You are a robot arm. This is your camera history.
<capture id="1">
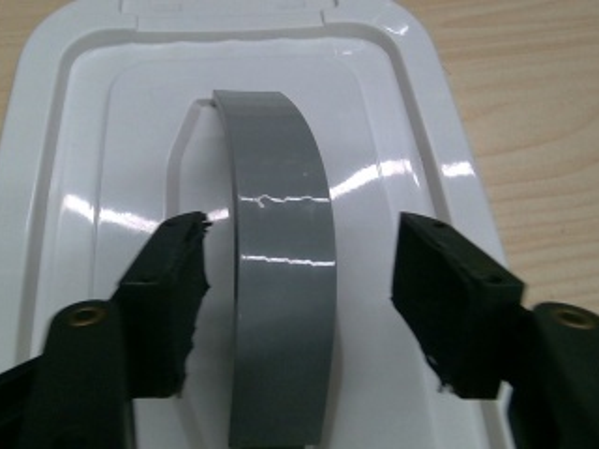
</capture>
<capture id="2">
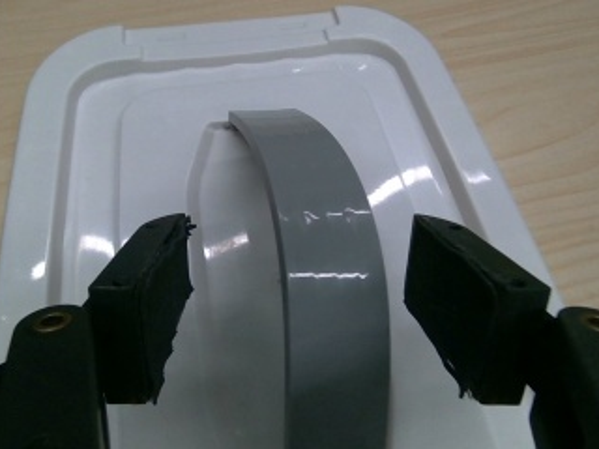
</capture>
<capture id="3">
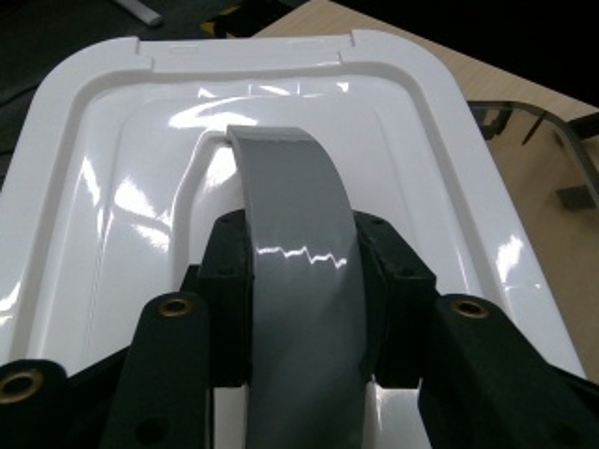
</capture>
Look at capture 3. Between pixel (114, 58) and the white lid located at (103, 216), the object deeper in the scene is pixel (114, 58).
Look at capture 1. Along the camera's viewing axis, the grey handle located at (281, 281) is 10 cm out.
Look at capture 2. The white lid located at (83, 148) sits 15 cm from the camera.
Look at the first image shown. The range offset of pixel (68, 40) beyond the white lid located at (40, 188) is 2 cm.
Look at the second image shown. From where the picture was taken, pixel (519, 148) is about 17 cm away.
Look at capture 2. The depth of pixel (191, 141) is 16 cm.
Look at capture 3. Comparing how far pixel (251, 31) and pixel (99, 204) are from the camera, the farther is pixel (251, 31).
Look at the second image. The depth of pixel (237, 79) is 17 cm.
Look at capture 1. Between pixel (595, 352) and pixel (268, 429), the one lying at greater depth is pixel (268, 429).
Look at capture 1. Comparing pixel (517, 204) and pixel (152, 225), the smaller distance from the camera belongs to pixel (152, 225).
